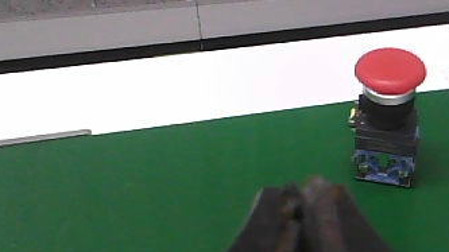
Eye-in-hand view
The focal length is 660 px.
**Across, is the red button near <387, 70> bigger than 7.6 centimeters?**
No.

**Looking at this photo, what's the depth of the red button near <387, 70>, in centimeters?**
35.3 centimeters.

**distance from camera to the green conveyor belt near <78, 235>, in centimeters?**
36.1 centimeters.

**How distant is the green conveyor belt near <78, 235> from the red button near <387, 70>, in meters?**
0.190 meters.

